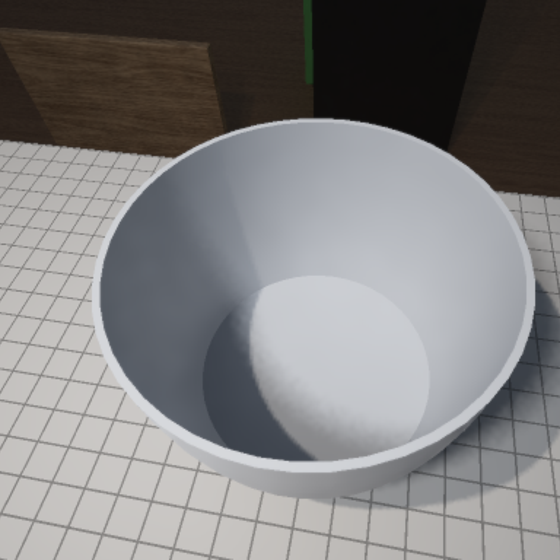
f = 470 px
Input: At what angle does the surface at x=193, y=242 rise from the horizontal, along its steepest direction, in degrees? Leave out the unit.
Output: 82
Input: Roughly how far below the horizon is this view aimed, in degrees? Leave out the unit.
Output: 54
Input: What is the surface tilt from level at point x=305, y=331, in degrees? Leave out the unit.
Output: 0
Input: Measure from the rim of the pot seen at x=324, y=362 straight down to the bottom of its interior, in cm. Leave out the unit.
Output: 11.5
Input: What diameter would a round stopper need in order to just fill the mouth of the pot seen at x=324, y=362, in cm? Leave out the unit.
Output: 17.8
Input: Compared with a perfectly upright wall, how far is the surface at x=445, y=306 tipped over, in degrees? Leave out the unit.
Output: 13
